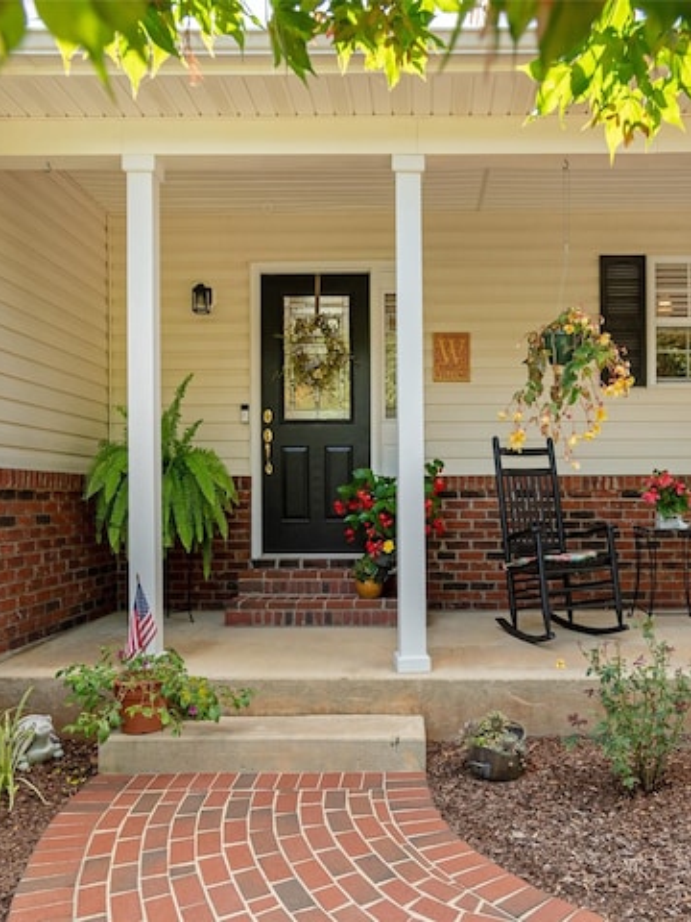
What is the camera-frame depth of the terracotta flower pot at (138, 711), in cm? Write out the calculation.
Edge pixels: (140, 680), (140, 735)
Real span across the line of sight ≈ 21.3 cm
Apparent span = 735 − 680 = 55 px
Focal length ≈ 800 px
Distance = focal length × real span / apparent span = 800 × 21.3 / 55 = 309.8 cm
